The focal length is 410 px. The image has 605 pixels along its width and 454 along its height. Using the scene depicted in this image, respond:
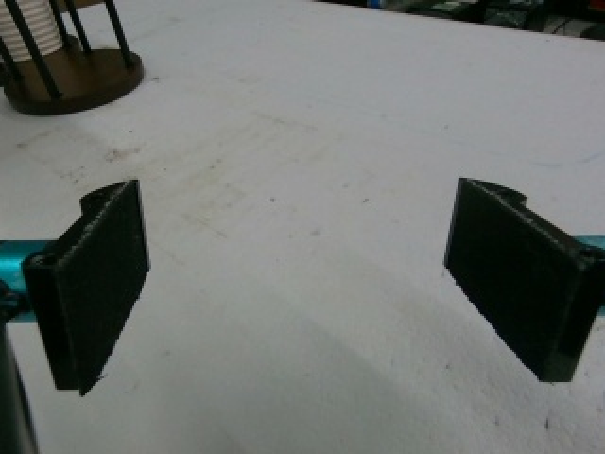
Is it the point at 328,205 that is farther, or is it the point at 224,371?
the point at 328,205

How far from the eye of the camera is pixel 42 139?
10.05 inches

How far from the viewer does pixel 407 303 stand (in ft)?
0.505

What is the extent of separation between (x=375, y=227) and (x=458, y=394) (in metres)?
0.076

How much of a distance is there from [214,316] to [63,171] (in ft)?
0.477

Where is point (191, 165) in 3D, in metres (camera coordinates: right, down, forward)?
(-0.062, -0.034, 0.226)

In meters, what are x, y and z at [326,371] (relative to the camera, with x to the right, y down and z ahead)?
(0.007, 0.047, 0.134)

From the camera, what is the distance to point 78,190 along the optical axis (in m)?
0.211

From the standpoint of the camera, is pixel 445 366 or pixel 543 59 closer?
pixel 445 366

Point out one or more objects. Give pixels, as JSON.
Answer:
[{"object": "black wire rack", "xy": [72, 72]}]

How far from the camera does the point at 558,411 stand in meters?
0.125

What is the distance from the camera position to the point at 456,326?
0.146 m

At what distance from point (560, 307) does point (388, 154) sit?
0.536ft

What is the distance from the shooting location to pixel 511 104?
0.267 metres

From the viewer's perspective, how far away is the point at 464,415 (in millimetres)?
124

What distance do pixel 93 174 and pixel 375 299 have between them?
0.551 feet

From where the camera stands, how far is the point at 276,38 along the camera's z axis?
38.2 centimetres

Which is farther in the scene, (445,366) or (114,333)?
(445,366)
